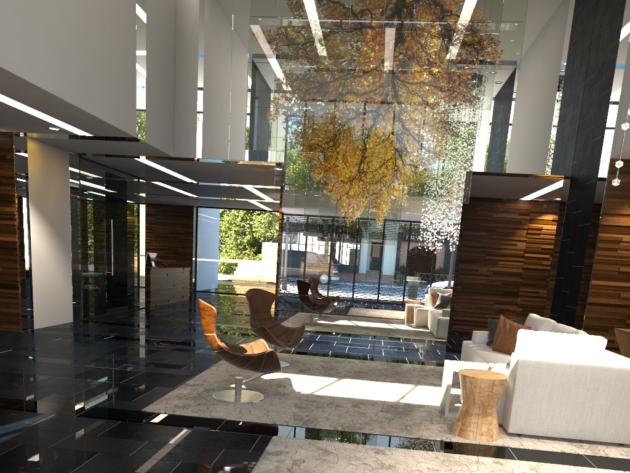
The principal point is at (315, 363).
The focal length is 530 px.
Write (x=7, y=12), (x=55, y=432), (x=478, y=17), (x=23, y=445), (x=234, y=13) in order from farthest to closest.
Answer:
1. (x=234, y=13)
2. (x=478, y=17)
3. (x=7, y=12)
4. (x=55, y=432)
5. (x=23, y=445)

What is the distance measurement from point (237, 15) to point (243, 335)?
488cm

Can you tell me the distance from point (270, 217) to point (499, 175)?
10.4 m

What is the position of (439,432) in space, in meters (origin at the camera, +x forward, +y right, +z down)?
(4.39, 1.03, 0.56)

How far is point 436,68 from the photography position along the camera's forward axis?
7013 mm

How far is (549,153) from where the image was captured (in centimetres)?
788

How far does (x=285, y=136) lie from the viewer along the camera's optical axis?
7393mm

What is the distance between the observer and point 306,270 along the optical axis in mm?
8615

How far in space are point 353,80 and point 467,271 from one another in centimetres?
514

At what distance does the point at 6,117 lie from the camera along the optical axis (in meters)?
6.51

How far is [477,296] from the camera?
11210 mm

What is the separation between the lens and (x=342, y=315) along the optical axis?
28.5 ft

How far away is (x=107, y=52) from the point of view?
629 centimetres

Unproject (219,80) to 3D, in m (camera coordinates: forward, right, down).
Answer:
(8.23, -1.48, -4.40)

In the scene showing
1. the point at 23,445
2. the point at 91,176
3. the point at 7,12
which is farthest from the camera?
the point at 91,176

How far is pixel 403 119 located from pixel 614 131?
2613 mm

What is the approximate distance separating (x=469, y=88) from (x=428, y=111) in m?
0.58

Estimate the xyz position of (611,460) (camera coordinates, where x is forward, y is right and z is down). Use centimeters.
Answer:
(401, 224, 73)

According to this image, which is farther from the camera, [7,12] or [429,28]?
[429,28]

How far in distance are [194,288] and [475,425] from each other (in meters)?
15.2

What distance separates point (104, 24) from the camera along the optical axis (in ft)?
20.3

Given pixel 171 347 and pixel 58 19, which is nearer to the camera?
pixel 58 19

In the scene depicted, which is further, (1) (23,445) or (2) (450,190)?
(2) (450,190)
